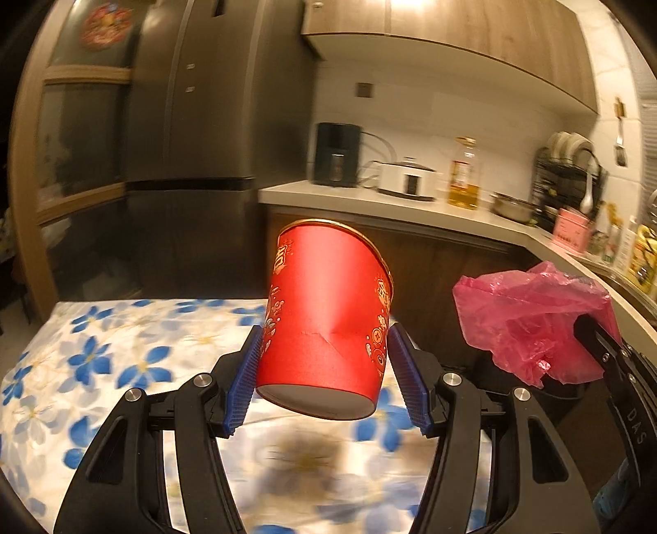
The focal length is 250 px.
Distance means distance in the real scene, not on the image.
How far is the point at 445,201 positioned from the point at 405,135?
0.41m

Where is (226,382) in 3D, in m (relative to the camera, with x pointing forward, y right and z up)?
(0.072, -0.032, -0.037)

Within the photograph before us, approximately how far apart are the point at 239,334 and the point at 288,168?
2.837ft

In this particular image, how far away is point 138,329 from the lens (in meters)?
0.34

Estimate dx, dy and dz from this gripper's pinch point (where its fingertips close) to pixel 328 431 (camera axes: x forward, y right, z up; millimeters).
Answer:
(105, 2, -143)

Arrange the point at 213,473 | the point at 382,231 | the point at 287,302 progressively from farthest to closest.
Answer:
the point at 382,231 > the point at 287,302 > the point at 213,473

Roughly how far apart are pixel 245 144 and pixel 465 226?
0.75 meters

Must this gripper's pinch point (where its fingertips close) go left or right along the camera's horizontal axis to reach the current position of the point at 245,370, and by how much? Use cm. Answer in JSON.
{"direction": "left", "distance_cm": 2.8}

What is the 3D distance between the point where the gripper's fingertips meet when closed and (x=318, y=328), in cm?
4.0

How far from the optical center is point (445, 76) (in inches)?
37.39

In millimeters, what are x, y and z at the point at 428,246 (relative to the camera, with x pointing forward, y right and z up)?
(808, 343, 76)

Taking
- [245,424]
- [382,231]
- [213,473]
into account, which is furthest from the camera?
[382,231]

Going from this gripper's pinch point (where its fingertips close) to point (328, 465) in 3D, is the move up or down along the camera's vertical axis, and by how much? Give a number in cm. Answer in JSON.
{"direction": "down", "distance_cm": 16.1}

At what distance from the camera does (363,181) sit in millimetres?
1171

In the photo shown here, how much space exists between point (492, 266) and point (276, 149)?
0.92m

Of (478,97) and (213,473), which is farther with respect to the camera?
(478,97)

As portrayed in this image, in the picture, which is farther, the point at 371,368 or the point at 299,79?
the point at 299,79

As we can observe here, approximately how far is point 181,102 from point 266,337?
966 millimetres

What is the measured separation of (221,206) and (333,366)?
818 mm

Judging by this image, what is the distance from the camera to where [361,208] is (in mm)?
801

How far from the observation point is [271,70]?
2.222ft

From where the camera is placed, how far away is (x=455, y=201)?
3.364 feet

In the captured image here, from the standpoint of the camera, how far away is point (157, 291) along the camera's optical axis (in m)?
1.04

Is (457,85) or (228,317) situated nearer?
(228,317)

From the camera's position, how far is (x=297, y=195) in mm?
831

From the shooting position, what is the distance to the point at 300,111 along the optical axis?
102.7 cm

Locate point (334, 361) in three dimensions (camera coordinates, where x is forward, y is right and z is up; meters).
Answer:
(0.085, 0.003, -0.033)
